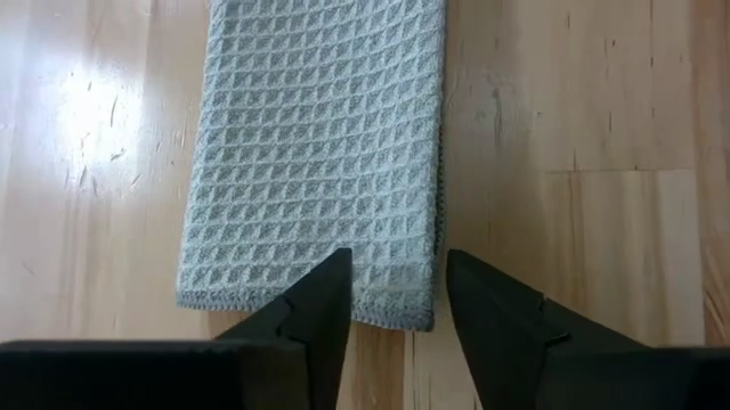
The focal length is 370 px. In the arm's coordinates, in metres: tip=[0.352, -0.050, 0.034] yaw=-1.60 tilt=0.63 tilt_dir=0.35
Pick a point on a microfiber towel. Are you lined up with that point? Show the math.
Microfiber towel: at (315, 163)
Where the gripper would land if lowered vertically: (406, 273)
Offset right in the picture ≈ -0.034 m
Offset up in the picture ≈ 0.041 m
Picture right, in the arm's axes = (cos(yaw), sin(yaw)) = (cos(-1.60), sin(-1.60)) = (-0.029, -1.000)
Picture up, in the arm's axes = (-sin(yaw), cos(yaw)) = (1.000, -0.029)
Move = offset right × picture right + offset up × picture up = -0.034 × (-0.029, -1.000) + 0.041 × (1.000, -0.029) = (0.042, 0.033) m
Target = tip + move = (0.352, -0.050) + (0.042, 0.033) = (0.394, -0.017) m
Length of the move = √(0.042² + 0.033²) = 0.053 m
Lined up (within 0.02 m)? 0.053 ≥ 0.02, so no
